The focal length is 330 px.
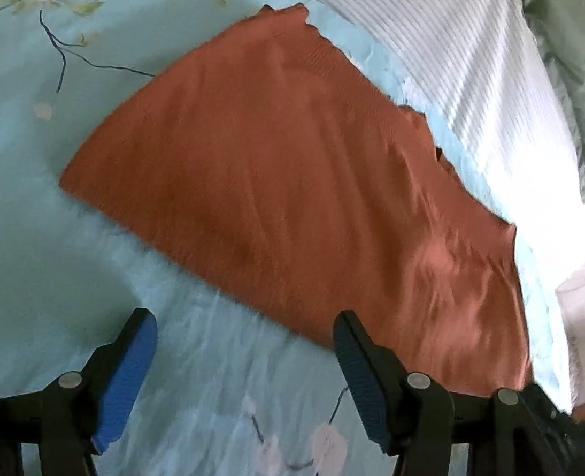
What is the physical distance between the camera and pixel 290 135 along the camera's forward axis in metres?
0.213

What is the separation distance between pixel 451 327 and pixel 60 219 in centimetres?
29.5

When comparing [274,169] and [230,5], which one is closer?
[274,169]

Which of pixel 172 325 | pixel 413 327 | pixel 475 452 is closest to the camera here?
pixel 475 452

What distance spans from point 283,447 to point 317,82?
26.3cm

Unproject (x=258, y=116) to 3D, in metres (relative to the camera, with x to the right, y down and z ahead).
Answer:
(-0.020, -0.078, 0.202)

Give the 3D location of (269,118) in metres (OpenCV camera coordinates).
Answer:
(-0.014, -0.078, 0.206)

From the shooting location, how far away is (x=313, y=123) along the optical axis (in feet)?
0.767

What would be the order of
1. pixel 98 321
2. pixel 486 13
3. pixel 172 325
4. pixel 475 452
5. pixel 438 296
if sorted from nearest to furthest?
pixel 475 452 → pixel 98 321 → pixel 172 325 → pixel 438 296 → pixel 486 13

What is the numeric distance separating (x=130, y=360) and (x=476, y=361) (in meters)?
0.315

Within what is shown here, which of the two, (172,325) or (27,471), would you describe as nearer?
(27,471)

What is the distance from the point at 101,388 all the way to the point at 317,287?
13.0cm

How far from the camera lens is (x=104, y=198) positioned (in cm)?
12.3

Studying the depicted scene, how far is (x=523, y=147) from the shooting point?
530 millimetres

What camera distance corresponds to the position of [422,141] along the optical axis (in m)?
0.348

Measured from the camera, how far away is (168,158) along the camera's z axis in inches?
5.85

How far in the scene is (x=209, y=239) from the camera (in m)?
0.149

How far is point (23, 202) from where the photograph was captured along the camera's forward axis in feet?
0.320

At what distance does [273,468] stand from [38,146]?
0.178 m

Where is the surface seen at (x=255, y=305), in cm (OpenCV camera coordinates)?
(-1.7, 3.2, 15.3)

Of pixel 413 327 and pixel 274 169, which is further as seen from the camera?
pixel 413 327

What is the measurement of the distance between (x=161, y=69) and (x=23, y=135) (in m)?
0.105

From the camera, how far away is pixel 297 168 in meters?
0.205
